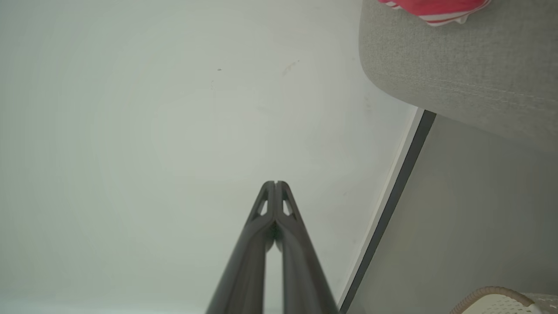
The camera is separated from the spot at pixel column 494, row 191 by 42.3 centimeters.
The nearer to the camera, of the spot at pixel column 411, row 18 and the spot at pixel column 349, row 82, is the spot at pixel column 411, row 18.
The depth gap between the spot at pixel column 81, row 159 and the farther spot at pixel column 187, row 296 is 30.2 centimeters.
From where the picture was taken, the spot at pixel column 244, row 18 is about 45.0 centimeters away.
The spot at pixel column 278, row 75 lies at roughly 50.6 centimeters from the camera.
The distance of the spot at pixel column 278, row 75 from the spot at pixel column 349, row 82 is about 17.6 centimeters.
